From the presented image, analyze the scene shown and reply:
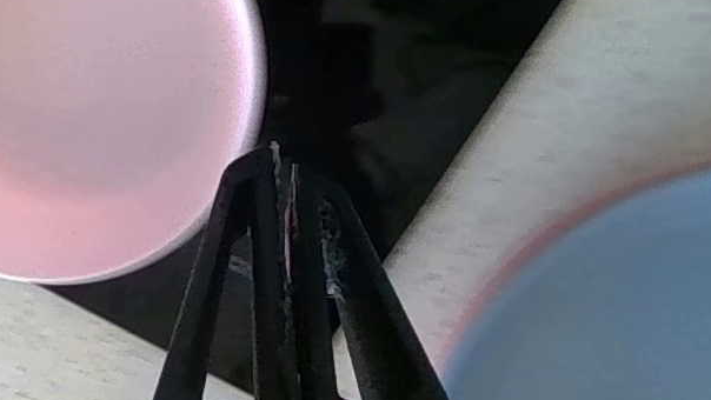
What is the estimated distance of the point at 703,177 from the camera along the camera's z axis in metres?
0.27

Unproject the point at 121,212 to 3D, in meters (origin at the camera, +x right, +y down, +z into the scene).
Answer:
(-0.073, 0.004, 0.230)

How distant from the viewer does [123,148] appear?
0.24 m

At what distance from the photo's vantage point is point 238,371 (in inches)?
10.54

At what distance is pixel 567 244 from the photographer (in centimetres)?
27.7

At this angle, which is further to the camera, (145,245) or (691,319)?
(691,319)

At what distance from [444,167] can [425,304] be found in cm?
5.0

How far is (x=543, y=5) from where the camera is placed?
0.827 feet

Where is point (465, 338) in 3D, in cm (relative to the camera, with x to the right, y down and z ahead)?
(3.4, 4.5, 26.2)

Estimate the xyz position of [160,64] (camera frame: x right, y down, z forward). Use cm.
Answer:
(-6.1, -4.3, 23.5)

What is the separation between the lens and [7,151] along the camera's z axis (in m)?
0.23

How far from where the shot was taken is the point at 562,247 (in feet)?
0.91

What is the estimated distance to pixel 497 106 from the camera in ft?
0.86

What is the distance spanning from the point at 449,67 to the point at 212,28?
0.250 feet

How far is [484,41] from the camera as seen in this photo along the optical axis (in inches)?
9.95

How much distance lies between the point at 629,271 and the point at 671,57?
0.244 feet

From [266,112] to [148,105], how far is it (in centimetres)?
3.9

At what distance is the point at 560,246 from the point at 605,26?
7.3 centimetres

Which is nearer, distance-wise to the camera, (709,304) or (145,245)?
(145,245)

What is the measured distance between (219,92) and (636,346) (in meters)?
0.18
